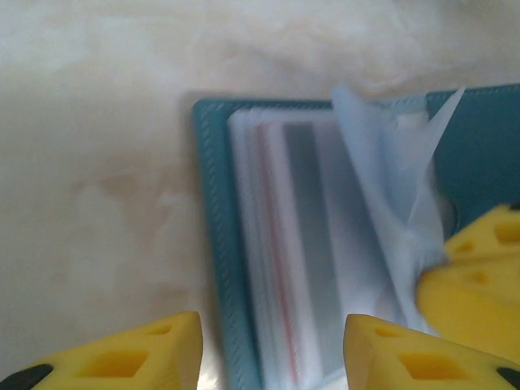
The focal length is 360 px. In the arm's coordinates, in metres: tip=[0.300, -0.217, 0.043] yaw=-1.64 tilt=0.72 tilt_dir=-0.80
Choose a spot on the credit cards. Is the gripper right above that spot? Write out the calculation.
Credit cards: at (290, 254)
Spot straight below the gripper: (237, 312)
Offset right in the image ≈ 0.017 m
Offset up in the image ≈ 0.018 m
Image right, in the arm's axes = (cos(yaw), sin(yaw)) = (cos(-1.64), sin(-1.64)) = (-0.069, -0.998)
Image up, in the arm's axes = (-sin(yaw), cos(yaw)) = (0.998, -0.069)
Move = offset right * image right + offset up * image up = 0.017 * (-0.069, -0.998) + 0.018 * (0.998, -0.069) = (0.017, -0.018) m
New position = tip + move = (0.300, -0.217) + (0.017, -0.018) = (0.317, -0.235) m
Distance to move = sqrt(0.017^2 + (-0.018)^2) = 0.025 m
Lined up (within 0.02 m)? 0.025 >= 0.02, so no
